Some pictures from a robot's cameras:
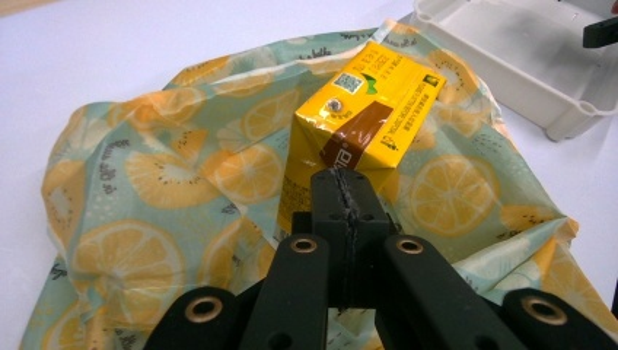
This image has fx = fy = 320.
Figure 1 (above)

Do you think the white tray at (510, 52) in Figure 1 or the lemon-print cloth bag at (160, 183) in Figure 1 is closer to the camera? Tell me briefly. The lemon-print cloth bag is nearer.
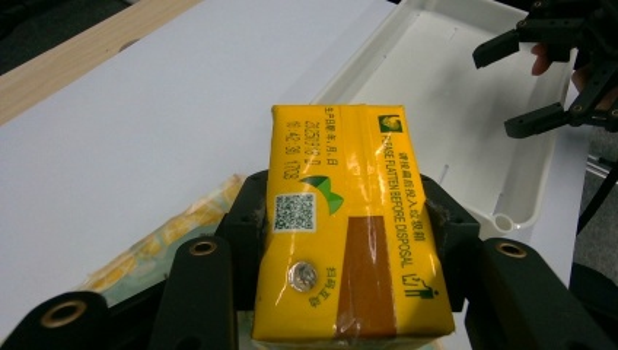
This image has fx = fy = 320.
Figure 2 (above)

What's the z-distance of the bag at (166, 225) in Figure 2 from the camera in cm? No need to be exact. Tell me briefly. About 25 centimetres.
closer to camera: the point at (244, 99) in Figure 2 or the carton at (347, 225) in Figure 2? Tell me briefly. the carton at (347, 225) in Figure 2
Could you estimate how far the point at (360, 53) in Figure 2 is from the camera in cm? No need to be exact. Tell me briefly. Roughly 34 centimetres.
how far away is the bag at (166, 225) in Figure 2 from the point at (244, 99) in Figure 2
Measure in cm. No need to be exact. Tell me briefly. Roughly 15 centimetres in a straight line.
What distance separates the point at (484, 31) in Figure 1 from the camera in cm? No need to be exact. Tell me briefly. Maybe 38 centimetres.
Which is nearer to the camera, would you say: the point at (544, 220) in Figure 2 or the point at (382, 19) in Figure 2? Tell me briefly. It's the point at (544, 220) in Figure 2.
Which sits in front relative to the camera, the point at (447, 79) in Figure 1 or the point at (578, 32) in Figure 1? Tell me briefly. That's the point at (447, 79) in Figure 1.
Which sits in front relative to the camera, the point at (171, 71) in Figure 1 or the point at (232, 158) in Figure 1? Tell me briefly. The point at (232, 158) in Figure 1 is nearer.
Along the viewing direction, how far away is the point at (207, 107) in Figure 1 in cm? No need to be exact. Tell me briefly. Approximately 17 centimetres.
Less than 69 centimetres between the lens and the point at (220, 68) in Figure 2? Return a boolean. True
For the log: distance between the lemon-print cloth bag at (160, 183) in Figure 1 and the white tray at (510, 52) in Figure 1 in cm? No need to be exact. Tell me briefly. It comes to 41 centimetres.
